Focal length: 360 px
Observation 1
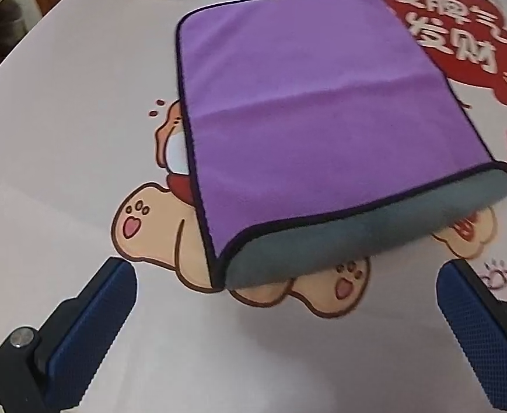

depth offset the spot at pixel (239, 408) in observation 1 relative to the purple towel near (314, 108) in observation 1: -0.099 metres
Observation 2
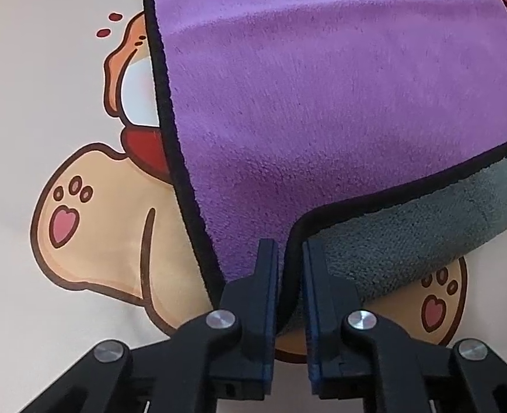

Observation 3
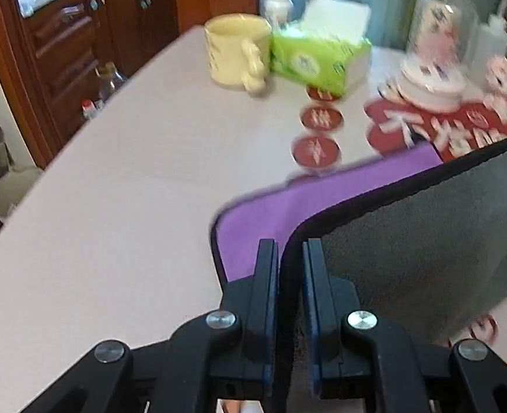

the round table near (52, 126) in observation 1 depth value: 0.328 metres
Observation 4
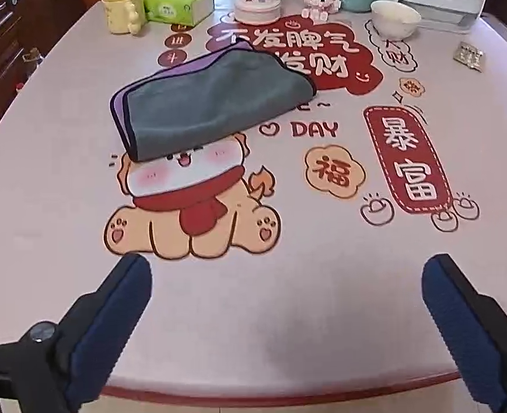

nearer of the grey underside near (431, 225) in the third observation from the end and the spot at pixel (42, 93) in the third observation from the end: The grey underside near (431, 225) in the third observation from the end
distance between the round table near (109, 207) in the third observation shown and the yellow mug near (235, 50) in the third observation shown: 0.259 metres
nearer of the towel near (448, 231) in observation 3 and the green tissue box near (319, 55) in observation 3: The towel
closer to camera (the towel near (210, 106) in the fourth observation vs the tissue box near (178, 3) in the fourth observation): The towel
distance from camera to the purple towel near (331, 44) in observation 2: 0.185 metres
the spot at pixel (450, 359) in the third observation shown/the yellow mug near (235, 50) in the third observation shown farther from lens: The yellow mug near (235, 50) in the third observation shown
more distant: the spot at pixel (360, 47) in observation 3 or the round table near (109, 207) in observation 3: The spot at pixel (360, 47) in observation 3
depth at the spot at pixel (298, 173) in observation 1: 0.299 metres
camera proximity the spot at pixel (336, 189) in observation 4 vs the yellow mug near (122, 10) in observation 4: The spot at pixel (336, 189) in observation 4
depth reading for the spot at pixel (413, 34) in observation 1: 0.390 metres
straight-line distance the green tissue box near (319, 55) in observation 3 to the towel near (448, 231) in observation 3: 0.383 metres
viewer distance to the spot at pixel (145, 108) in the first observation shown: 0.336 metres
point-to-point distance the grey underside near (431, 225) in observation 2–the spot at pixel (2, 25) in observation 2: 0.291 metres
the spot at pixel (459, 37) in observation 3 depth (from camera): 0.443 metres
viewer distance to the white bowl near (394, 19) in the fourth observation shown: 0.628 metres
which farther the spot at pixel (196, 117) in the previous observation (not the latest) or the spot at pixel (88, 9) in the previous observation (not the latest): The spot at pixel (88, 9) in the previous observation (not the latest)
